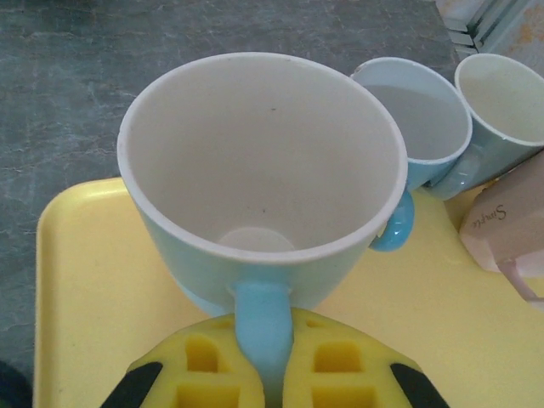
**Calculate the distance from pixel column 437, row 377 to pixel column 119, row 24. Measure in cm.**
43.0 cm.

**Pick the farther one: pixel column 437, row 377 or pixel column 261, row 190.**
Pixel column 437, row 377.

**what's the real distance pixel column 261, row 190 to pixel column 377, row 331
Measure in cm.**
15.1 cm.

